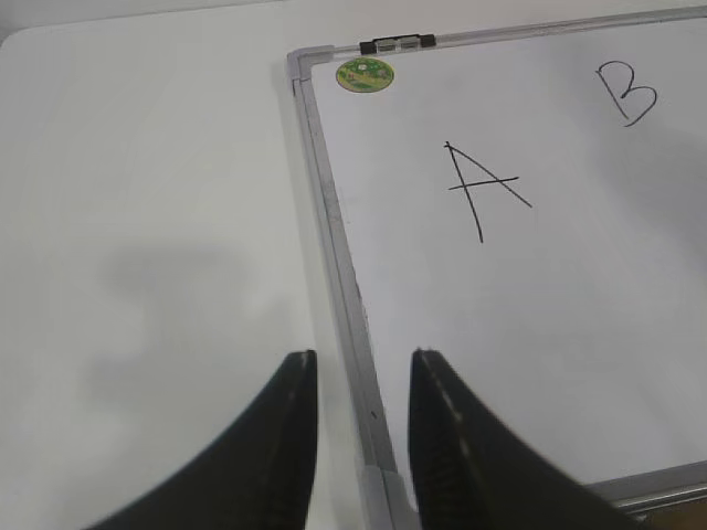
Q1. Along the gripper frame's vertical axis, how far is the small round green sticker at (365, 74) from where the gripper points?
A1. up: 4.3 cm

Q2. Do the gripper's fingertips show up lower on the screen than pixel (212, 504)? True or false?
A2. false

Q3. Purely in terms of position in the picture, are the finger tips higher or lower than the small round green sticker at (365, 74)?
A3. lower

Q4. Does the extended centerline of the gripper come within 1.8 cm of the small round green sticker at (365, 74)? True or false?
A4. false

